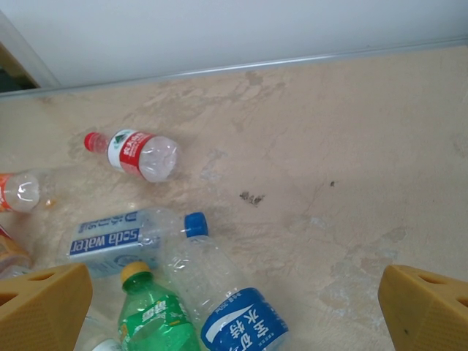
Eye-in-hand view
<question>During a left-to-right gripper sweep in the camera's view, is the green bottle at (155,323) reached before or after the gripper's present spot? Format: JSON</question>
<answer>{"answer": "before"}</answer>
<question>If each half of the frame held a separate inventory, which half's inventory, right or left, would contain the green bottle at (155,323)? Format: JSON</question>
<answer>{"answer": "left"}</answer>
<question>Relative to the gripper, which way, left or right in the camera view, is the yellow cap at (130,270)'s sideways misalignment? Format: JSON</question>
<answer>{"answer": "left"}</answer>
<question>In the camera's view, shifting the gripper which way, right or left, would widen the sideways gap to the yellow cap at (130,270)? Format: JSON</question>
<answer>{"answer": "right"}</answer>
